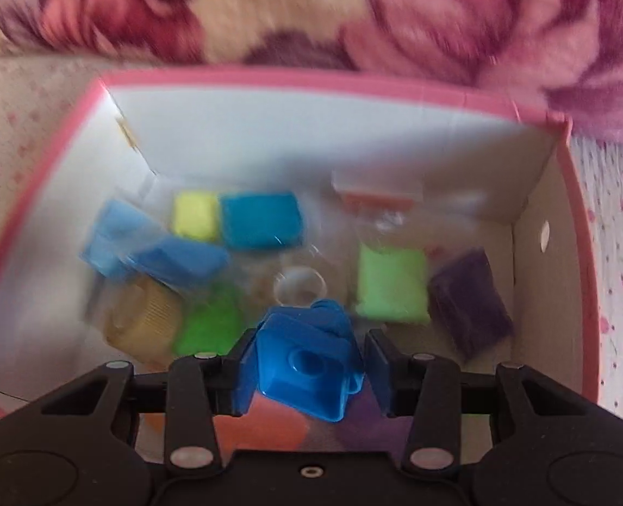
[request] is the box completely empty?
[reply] No, it has several items in it.
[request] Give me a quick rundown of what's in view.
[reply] A gripper with black jaws is holding a blue plastic piece over an open white box with a pink rim. Inside the box are colourful packets in yellow, teal, green, purple and other colours, some in clear wrapping. A pink and red floral fabric lies behind the box.
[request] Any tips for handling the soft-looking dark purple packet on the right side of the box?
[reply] Pinch it gently and lift it straight up so the wrapping doesn't tear.
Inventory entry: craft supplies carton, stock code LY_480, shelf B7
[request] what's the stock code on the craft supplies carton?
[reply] The stock code is LY_480.
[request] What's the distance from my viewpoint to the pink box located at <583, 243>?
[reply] 141 mm
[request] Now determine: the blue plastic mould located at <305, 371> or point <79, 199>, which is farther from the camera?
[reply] point <79, 199>
